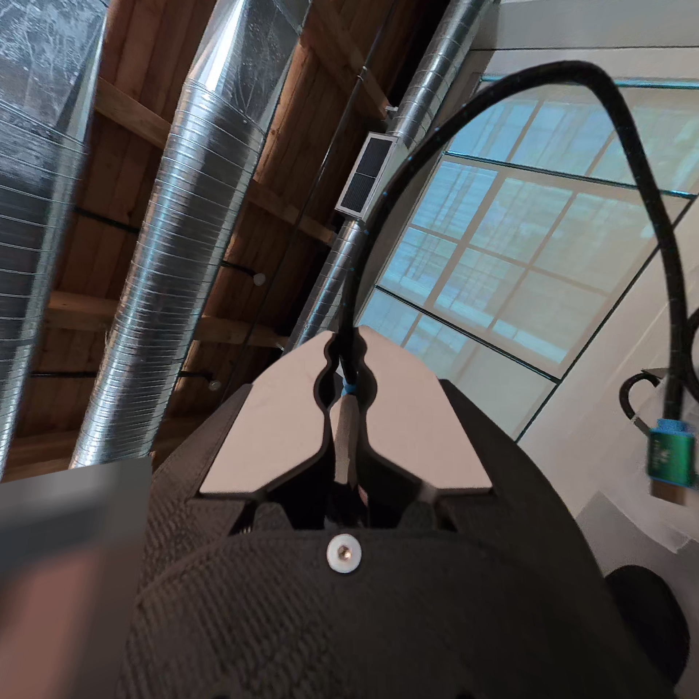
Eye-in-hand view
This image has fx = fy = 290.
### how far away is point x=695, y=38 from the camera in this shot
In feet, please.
roughly 6.6 ft

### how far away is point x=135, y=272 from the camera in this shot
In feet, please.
roughly 5.6 ft

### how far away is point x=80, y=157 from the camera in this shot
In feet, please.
roughly 4.4 ft

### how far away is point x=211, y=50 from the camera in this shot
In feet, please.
roughly 4.7 ft

